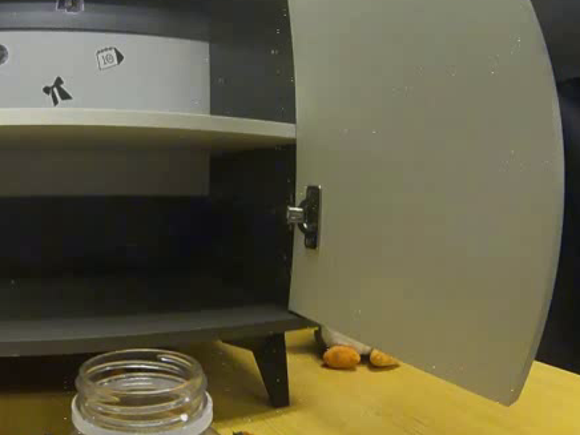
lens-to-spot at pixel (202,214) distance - 24.2 inches
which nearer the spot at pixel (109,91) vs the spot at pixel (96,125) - the spot at pixel (96,125)
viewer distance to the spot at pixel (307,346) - 23.9 inches
